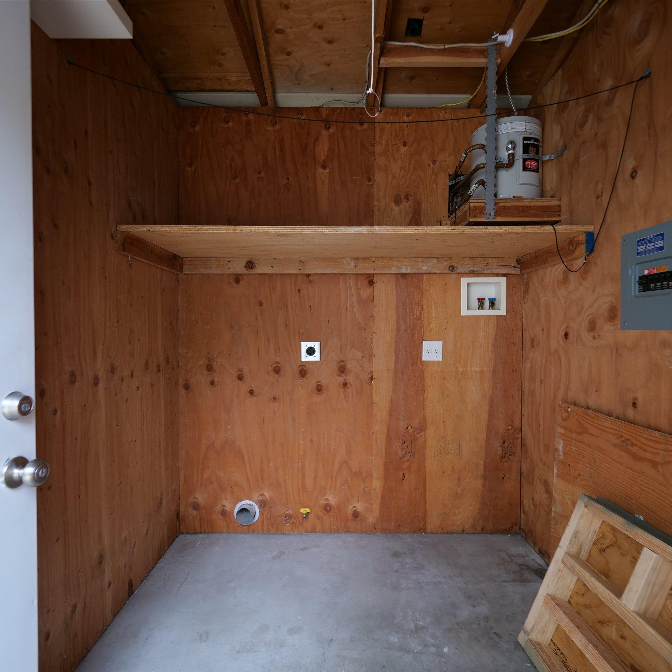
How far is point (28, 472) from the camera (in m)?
0.740
